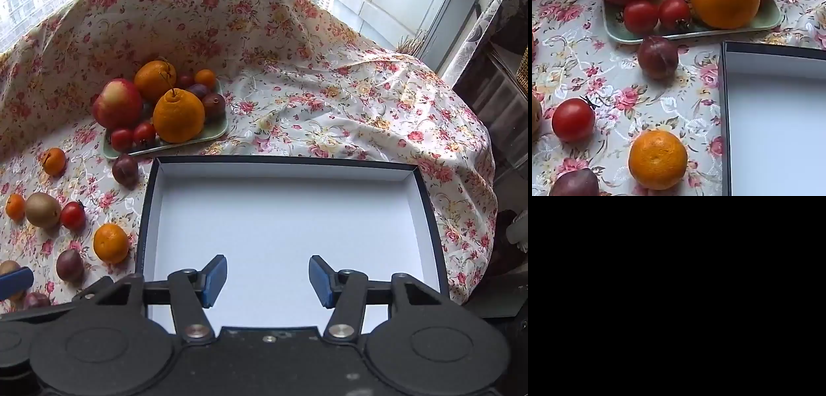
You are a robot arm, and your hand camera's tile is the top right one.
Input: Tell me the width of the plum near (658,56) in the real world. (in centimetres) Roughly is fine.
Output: Close to 4cm.
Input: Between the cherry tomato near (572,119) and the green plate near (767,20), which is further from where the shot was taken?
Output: The green plate, by depth.
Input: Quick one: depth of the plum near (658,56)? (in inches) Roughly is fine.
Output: 11in or so.
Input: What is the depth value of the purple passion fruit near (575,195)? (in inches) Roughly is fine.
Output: The purple passion fruit near (575,195) sits about 9in away.
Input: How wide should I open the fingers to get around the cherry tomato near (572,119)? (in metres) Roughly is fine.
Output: 0.03m or so.
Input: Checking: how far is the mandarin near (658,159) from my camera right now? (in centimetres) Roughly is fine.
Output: Roughly 22cm.
